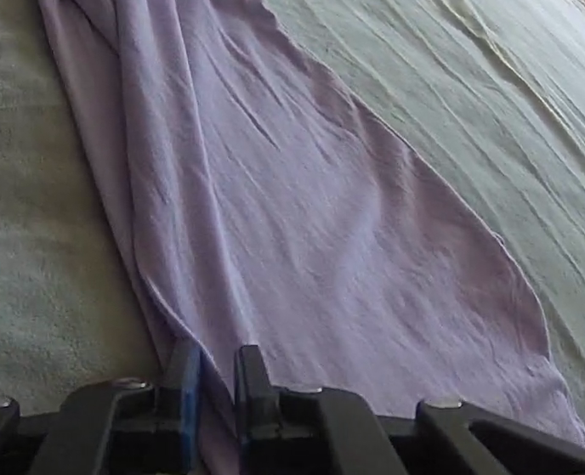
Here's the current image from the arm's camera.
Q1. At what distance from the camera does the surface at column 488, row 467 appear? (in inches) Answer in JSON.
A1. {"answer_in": 2.8}

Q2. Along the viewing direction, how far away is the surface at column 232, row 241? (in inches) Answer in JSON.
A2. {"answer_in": 8.2}

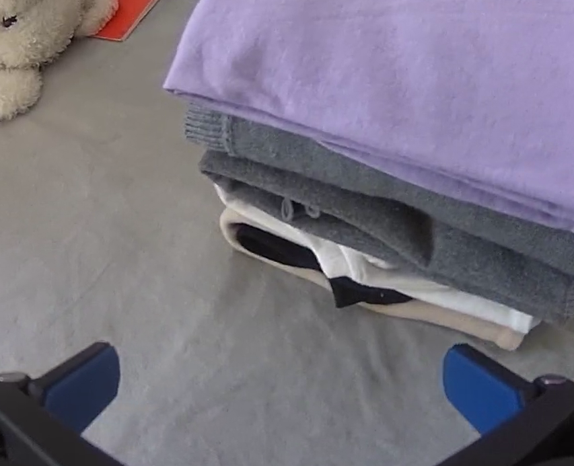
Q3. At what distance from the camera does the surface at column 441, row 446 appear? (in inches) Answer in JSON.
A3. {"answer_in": 9.3}

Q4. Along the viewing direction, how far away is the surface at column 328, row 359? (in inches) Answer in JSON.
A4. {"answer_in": 10.5}

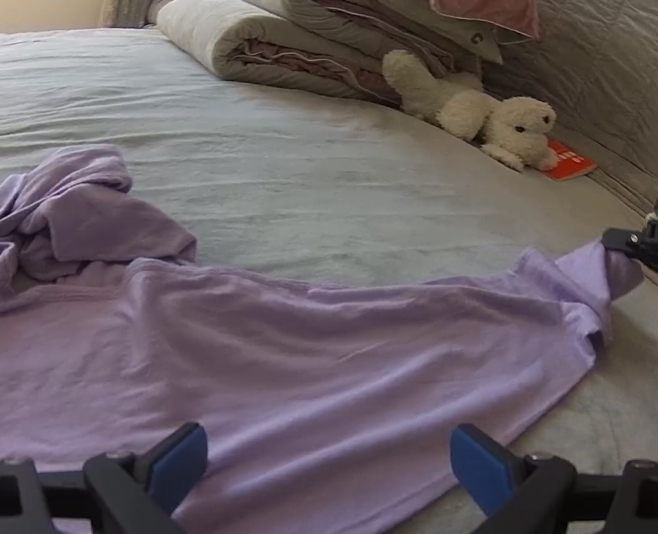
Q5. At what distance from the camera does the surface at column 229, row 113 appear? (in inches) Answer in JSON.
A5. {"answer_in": 21.8}

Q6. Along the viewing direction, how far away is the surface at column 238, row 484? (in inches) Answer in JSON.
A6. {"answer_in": 5.9}

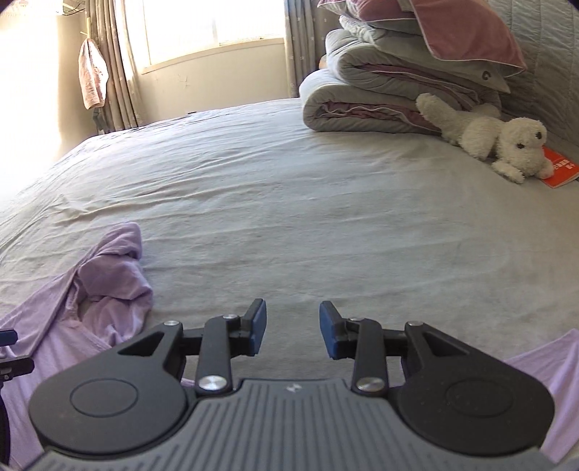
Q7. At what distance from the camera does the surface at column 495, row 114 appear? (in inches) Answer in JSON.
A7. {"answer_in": 19.3}

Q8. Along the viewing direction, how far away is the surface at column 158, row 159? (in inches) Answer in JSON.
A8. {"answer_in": 25.1}

